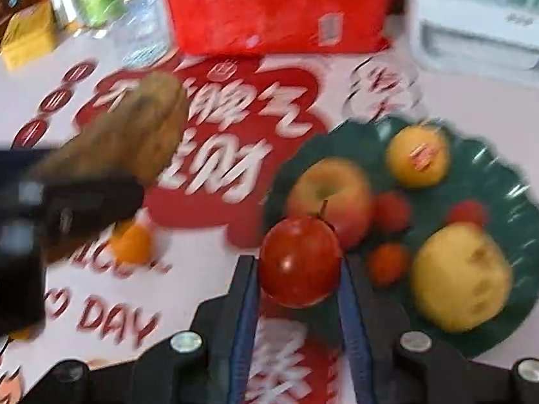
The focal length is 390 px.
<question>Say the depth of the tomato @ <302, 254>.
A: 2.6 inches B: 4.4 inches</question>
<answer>B</answer>
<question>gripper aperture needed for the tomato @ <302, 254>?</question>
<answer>1.0 inches.</answer>
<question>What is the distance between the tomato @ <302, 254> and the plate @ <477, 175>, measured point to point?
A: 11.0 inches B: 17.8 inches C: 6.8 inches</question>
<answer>A</answer>
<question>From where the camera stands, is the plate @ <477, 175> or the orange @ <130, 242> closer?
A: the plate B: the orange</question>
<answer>B</answer>
